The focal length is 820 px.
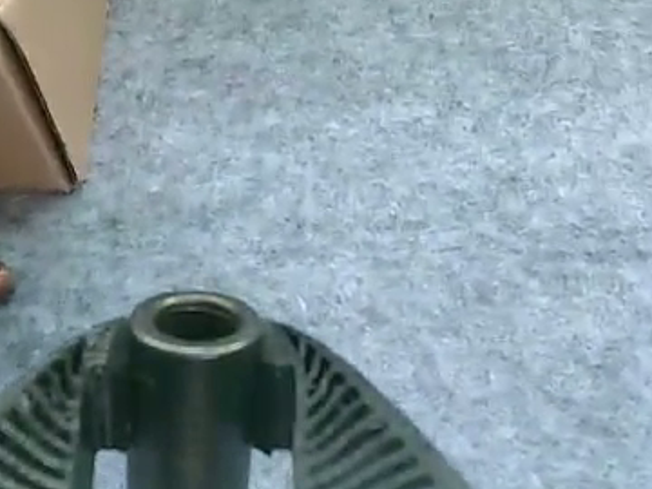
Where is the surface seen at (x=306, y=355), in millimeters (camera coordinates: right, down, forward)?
(-3, 16, 119)

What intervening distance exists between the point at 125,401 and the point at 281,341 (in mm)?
23

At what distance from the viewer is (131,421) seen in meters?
0.12

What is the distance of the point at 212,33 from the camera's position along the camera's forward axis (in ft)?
0.79

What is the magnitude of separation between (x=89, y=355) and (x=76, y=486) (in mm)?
24

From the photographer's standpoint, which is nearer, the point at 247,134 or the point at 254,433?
the point at 254,433

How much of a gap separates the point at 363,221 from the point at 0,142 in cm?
9.1

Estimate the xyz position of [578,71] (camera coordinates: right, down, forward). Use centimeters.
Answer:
(7.0, -4.9, 23.4)

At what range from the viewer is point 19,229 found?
208 mm

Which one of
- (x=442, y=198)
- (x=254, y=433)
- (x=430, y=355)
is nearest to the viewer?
(x=254, y=433)

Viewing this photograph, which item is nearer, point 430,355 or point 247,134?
point 430,355

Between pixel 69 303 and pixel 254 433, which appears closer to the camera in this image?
pixel 254 433

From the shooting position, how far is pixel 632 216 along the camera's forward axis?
8.35 inches

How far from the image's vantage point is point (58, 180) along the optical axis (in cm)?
20.7

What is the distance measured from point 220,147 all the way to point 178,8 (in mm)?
55

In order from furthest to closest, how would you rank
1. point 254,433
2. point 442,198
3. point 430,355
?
point 442,198 > point 430,355 > point 254,433

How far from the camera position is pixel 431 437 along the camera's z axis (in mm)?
186

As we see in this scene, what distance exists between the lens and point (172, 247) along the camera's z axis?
0.677 feet

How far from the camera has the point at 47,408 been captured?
4.05 inches

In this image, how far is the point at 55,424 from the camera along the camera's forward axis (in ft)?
0.33

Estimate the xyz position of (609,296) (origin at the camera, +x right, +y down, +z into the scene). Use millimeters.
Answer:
(66, 12, 202)

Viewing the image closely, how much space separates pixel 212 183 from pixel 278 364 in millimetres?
108

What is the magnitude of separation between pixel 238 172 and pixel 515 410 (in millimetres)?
89
